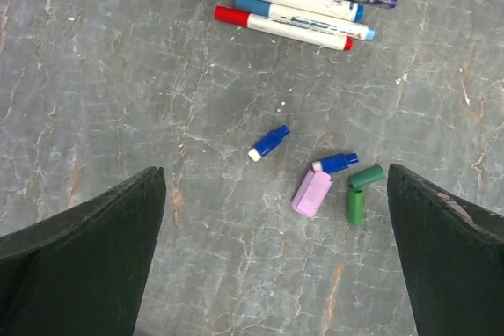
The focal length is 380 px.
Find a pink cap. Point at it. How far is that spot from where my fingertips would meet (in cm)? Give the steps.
Where the fingertips would meet: pixel (274, 173), depth ≈ 14.9 cm
Pink cap: pixel (316, 184), depth ≈ 33.3 cm
Ahead = object depth - fingertip depth = 33.3 - 14.9 = 18.4 cm
Right of the fingertips ≈ 3.4 cm
Down from the fingertips ≈ 3.2 cm
Straight-line distance = √(ahead² + right² + down²) = √(18.4² + 3.4² + 3.2²) = 19.0 cm
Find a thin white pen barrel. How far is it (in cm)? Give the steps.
Pixel: (264, 24)
Opposite edges: (247, 21), (345, 43)
Size in the image = √((345 - 247)² + (43 - 21)²) = 100 px
Actual size ≈ 8.6 cm
Depth = focal length · actual size / size in the image = 380 · 8.6 / 100 = 32.7 cm
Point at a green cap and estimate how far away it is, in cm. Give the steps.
Pixel: (354, 201)
Opposite edges: (355, 189), (355, 223)
Size in the image = 223 - 189 = 34 px
Actual size ≈ 3.2 cm
Depth = focal length · actual size / size in the image = 380 · 3.2 / 34 = 35.8 cm
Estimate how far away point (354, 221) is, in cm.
34.4
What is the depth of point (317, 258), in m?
0.359
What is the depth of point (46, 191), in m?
0.362
